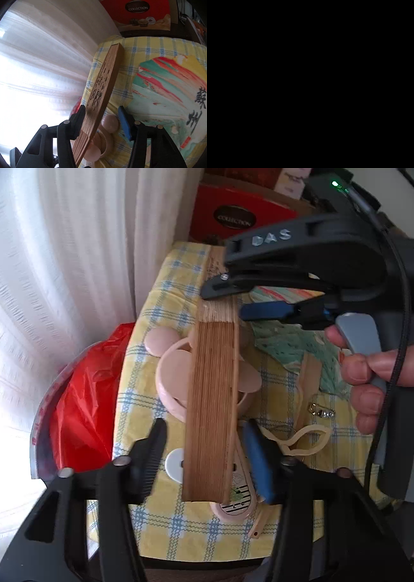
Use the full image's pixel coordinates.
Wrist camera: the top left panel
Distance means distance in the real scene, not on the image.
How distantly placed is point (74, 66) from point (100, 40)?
0.383 feet

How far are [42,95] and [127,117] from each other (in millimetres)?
305

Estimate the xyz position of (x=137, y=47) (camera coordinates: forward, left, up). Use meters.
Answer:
(0.143, -0.069, 0.075)

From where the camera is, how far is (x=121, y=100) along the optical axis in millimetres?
135

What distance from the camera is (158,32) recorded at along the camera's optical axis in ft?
0.953

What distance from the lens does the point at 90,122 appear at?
107 millimetres

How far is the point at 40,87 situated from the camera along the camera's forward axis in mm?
215

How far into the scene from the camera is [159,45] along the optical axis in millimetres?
116

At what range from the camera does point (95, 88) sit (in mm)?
130

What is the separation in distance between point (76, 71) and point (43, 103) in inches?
7.91

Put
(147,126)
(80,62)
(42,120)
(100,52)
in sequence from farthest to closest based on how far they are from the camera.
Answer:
(42,120) > (80,62) > (100,52) > (147,126)

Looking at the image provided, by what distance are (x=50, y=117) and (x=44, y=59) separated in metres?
0.272

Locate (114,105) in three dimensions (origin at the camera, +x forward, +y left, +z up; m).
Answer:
(0.139, -0.019, -0.038)

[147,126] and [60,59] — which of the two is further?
[60,59]

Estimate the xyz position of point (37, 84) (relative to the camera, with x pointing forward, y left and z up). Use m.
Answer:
(0.199, 0.218, 0.001)

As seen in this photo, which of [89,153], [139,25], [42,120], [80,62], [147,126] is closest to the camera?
[147,126]

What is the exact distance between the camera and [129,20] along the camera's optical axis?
0.305 metres

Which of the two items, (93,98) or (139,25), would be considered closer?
(93,98)

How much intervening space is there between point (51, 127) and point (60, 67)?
0.201m

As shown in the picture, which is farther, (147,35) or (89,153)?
(147,35)

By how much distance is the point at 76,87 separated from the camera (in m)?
0.354

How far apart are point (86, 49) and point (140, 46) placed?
12.9 cm

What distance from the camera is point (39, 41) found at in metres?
0.122
